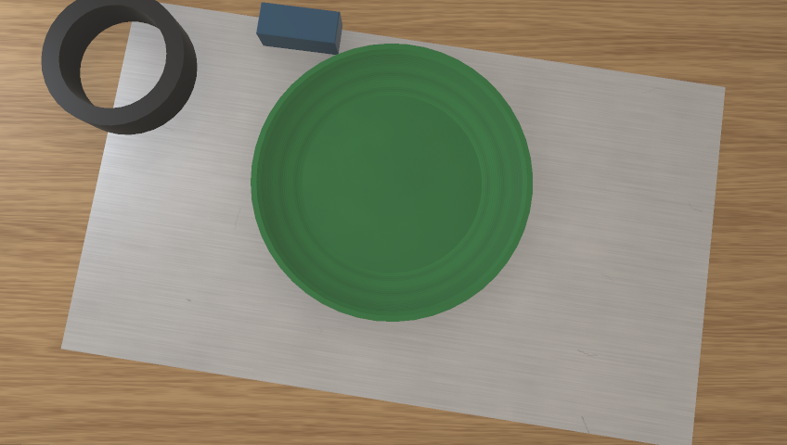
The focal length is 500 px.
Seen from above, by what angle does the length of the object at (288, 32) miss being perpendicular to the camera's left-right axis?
About 83 deg
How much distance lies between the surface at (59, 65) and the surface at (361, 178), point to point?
About 22.7 cm
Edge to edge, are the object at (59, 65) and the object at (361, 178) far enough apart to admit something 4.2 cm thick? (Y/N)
Y
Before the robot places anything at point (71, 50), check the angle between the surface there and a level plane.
About 90 deg
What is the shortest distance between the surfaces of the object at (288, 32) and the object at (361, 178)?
About 0.7 cm
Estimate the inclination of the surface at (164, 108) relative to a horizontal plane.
About 89 deg
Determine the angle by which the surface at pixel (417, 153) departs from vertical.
About 90 deg
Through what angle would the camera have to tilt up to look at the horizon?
About 84 deg
